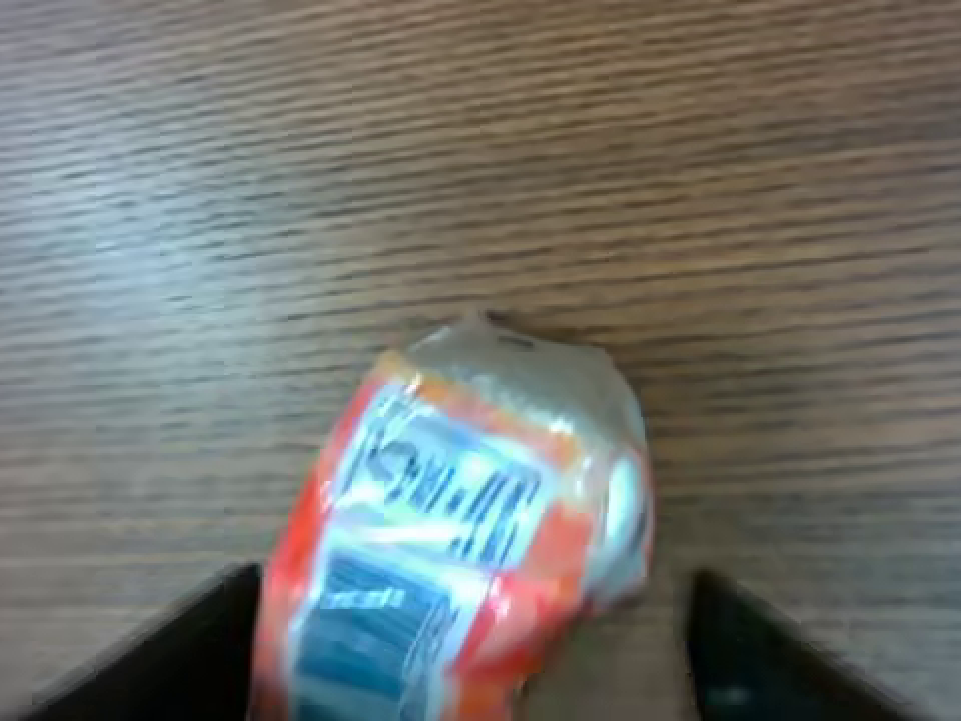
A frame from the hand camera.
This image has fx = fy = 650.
In the wrist view, how should the gripper be shifted to sit in line with the orange packet?
[1] 0 millimetres left, 34 millimetres down
[2] 0 millimetres left, 34 millimetres up
Answer: [2] 0 millimetres left, 34 millimetres up
